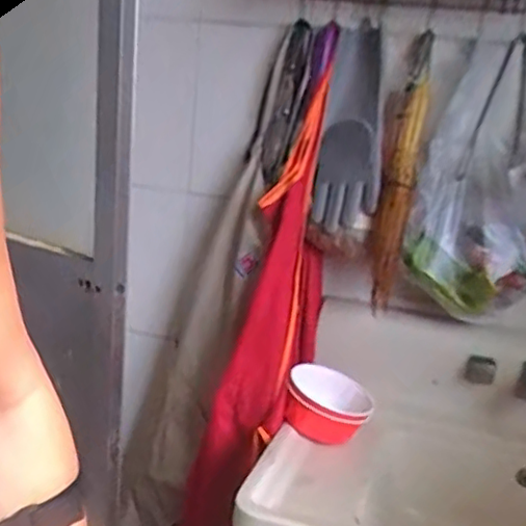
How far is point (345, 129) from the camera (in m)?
1.139
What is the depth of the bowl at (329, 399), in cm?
113.0
